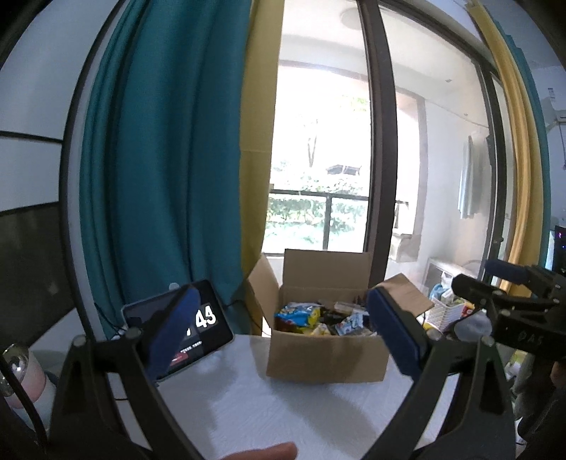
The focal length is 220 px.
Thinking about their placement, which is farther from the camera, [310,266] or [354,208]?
[354,208]

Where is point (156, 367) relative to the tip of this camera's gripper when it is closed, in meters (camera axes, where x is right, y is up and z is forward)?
(-0.051, -0.021, -0.066)

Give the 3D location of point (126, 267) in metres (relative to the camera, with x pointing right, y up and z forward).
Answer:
(-0.401, -0.099, 0.449)

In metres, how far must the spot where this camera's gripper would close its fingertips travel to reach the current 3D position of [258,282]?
0.332

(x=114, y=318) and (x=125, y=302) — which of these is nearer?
(x=114, y=318)

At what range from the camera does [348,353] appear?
1.227 feet

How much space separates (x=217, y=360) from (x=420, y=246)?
2.341m

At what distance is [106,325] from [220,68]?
2.231 feet

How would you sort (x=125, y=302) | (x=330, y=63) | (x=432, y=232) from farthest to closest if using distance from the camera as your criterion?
(x=432, y=232)
(x=330, y=63)
(x=125, y=302)

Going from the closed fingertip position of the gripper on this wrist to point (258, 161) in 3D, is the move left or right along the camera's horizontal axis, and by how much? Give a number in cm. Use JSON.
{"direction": "left", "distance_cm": 4.9}

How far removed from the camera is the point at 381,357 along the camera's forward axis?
0.367m

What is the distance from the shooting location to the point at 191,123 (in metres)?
0.389

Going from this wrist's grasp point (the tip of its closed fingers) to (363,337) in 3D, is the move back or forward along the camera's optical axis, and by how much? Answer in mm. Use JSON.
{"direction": "forward", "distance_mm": 247}

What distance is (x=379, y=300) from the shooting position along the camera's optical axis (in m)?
0.100

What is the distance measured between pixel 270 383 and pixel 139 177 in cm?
52.8

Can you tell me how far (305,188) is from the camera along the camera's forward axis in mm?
1963

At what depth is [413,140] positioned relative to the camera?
1846mm

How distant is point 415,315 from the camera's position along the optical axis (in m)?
0.388

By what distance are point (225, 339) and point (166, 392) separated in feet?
0.707

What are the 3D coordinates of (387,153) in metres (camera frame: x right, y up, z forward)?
(0.316, 0.229, 0.568)

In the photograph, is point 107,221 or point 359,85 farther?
point 359,85

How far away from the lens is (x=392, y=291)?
0.519 meters

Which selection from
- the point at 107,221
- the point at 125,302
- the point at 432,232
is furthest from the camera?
the point at 432,232

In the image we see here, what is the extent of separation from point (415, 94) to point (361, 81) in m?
0.782

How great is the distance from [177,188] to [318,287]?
46.4 cm

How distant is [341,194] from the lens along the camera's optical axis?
2.043m

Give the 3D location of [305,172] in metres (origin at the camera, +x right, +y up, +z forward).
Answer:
(0.213, 0.515, 1.929)
